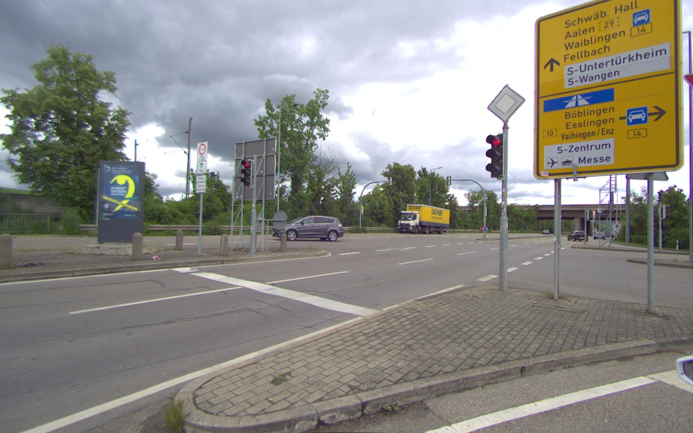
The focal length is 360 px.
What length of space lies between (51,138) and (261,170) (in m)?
14.1

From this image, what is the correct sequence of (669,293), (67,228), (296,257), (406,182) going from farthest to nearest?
(406,182) → (67,228) → (296,257) → (669,293)

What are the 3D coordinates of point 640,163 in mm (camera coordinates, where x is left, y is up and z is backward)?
(-5170, 950, -6316)

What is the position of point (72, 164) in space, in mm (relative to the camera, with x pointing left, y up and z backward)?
(15551, 2954, -19965)

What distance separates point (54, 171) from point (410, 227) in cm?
3846

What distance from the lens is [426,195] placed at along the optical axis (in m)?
64.3

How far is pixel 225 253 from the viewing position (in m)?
12.0

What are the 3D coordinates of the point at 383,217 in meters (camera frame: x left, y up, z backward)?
(-5.02, 0.18, -51.55)

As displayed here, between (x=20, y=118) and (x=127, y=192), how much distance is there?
13.7 metres

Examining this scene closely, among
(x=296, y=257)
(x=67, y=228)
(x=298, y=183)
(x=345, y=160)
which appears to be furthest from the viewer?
(x=345, y=160)

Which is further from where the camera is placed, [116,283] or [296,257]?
[296,257]

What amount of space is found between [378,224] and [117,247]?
3952 centimetres

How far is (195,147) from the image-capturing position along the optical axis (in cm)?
1232

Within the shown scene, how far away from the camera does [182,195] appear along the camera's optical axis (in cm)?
2958

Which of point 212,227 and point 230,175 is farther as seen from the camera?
point 212,227

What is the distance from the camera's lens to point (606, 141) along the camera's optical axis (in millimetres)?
6613

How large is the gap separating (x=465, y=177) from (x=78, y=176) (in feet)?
109

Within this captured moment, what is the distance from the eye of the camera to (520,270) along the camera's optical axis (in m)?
11.9

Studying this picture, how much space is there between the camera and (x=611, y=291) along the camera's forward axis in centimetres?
862

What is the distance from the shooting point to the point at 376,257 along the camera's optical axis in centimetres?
1392

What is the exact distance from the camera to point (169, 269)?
9.14m

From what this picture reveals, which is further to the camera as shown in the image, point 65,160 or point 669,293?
point 65,160

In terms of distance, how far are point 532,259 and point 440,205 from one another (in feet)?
170
